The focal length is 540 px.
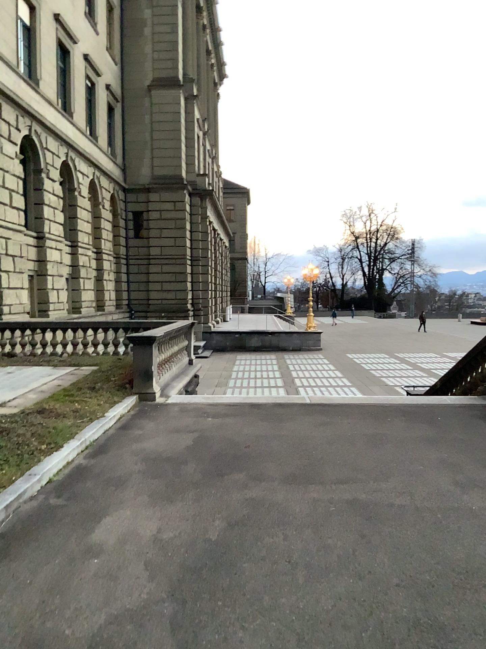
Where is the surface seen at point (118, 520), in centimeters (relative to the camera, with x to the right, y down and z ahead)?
(-90, 149, 395)

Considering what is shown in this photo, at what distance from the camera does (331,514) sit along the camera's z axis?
160 inches

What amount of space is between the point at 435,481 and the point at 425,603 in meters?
2.01

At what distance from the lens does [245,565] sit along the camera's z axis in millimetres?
3281

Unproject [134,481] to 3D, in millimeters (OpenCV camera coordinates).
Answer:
(-949, 1445, 4734)

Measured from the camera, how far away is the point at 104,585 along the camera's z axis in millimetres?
3029

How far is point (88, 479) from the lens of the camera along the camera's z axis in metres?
4.79

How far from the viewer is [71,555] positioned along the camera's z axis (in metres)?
3.40

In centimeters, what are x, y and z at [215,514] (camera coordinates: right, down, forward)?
(-20, 148, 405)

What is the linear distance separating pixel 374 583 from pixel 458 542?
89cm

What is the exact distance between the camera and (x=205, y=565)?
3275mm

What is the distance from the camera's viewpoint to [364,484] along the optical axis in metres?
4.70

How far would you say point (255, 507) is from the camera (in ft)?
13.8

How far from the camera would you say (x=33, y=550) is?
347 centimetres
